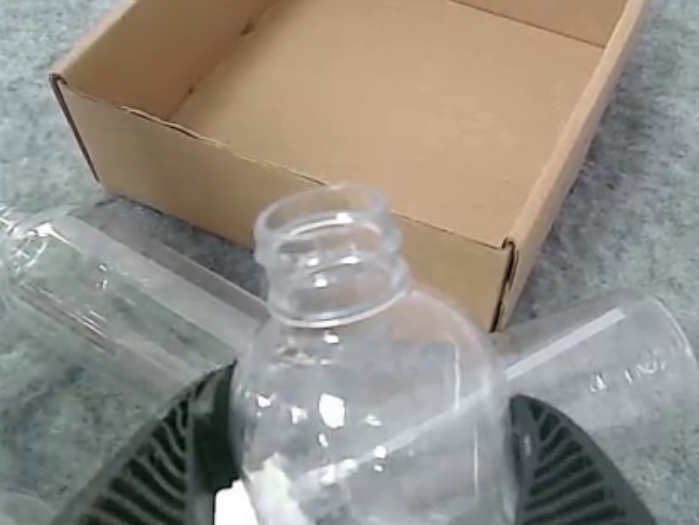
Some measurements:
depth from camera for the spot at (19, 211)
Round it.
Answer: 30 centimeters.
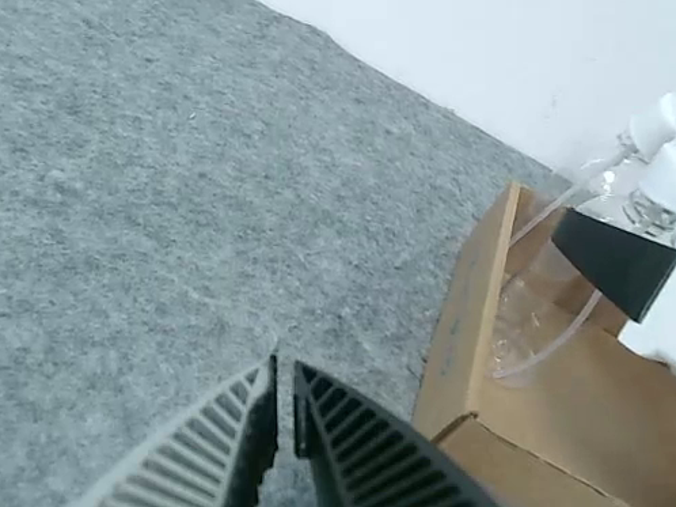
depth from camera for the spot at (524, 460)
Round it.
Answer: 19 centimeters.
